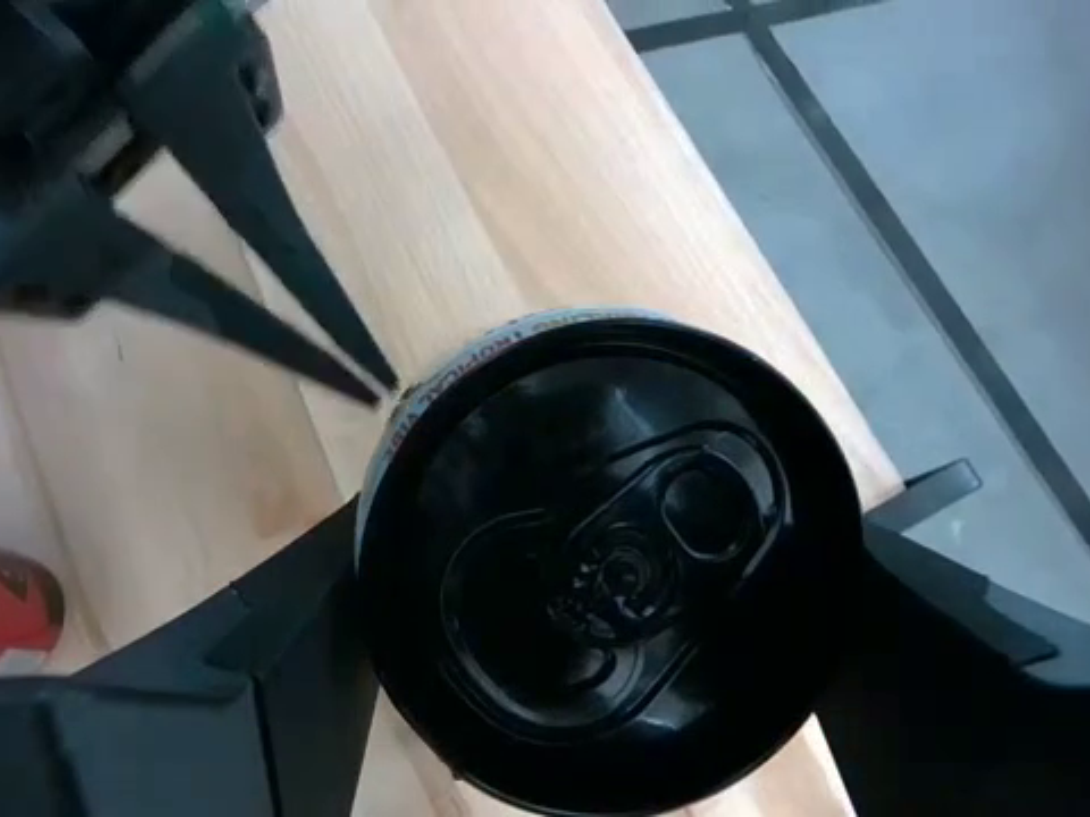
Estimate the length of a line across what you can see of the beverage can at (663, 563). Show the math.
Physical size ≈ 5.7 cm
Edge pixels: (357, 563), (850, 563)
Size in pixels = 850 - 357 = 493 px
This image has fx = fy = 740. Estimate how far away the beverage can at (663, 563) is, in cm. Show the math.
Depth = focal length × physical size / size in pixels = 740 × 5.7 / 493 = 8.6 cm
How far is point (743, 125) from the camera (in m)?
1.685
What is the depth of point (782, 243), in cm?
158.4
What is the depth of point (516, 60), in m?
0.326
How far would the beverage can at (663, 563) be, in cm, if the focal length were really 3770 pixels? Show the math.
Depth = focal length × physical size / size in pixels = 3770 × 5.7 / 493 = 43.6 cm
